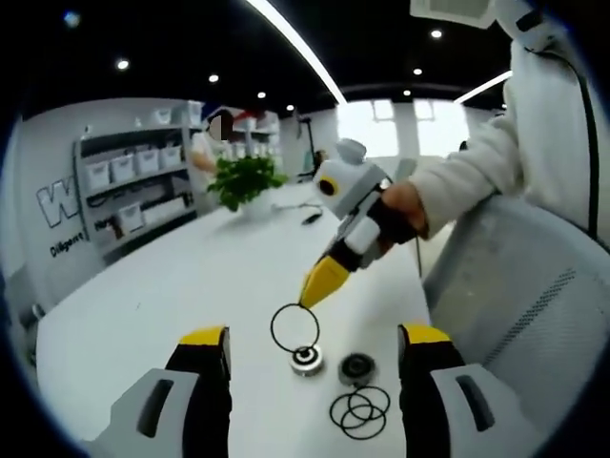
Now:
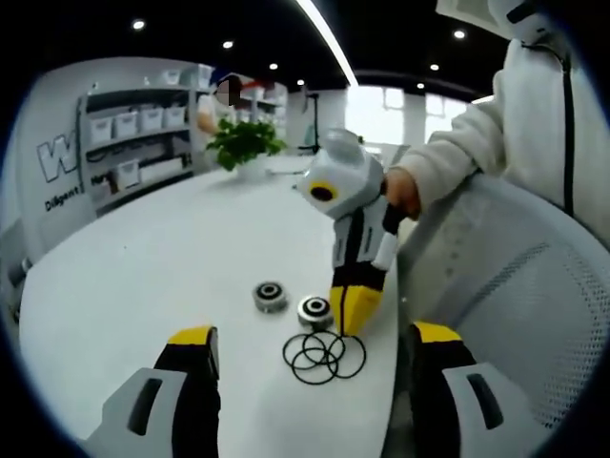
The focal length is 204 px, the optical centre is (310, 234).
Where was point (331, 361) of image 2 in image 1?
[378, 415]
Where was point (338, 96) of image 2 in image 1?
[329, 116]
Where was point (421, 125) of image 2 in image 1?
[414, 132]
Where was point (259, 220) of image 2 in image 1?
[276, 269]
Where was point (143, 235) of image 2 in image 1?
[156, 291]
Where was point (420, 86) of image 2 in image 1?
[407, 93]
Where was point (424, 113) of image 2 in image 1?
[414, 119]
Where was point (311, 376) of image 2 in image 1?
[360, 432]
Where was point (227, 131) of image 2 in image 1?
[226, 170]
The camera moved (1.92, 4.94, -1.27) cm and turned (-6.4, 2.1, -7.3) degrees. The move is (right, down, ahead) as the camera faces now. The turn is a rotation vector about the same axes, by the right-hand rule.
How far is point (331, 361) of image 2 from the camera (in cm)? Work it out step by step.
Same point in image 1: (378, 415)
Lens distortion: too large to triangulate
Depth by eye ≈ 17.3 cm
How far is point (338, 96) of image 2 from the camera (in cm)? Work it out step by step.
Same point in image 1: (329, 116)
Lens distortion: too large to triangulate
Depth by eye ≈ 420.3 cm
